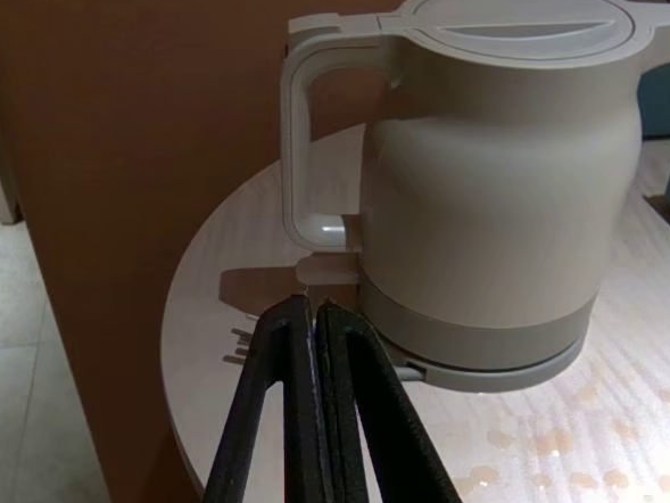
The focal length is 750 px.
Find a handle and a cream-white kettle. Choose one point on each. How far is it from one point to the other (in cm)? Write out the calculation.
Handle: pixel (333, 40), depth ≈ 37.9 cm
Cream-white kettle: pixel (501, 142), depth ≈ 36.1 cm
Offset across the image ≈ 9.8 cm
Depth offset = 37.9 − 36.1 = 1.8 cm
Straight-line distance = √(offset across the image² + depth offset²) = √(9.8² + 1.8²) = 10.0 cm
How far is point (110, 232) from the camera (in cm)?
81.1
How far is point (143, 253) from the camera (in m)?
0.830
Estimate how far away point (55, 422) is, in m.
1.516
